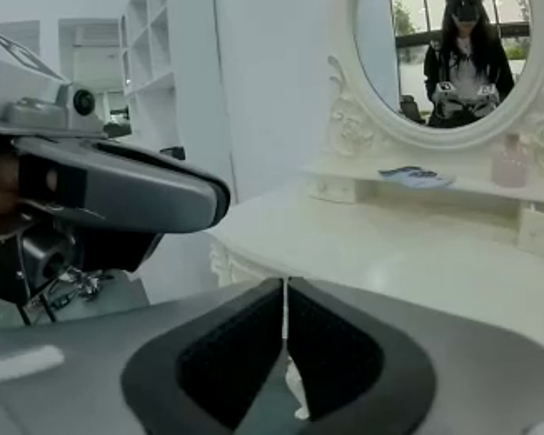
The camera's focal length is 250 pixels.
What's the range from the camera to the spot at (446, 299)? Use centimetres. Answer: Roughly 31.7 centimetres from the viewpoint.
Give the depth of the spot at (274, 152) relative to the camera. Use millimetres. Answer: The depth is 981 millimetres.
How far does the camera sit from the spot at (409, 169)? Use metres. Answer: 0.547 metres.
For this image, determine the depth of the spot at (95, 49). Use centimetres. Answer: Looks like 222.3 centimetres.
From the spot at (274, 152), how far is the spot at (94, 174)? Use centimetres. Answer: About 92.0 centimetres apart.
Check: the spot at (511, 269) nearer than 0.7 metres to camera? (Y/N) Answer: Y
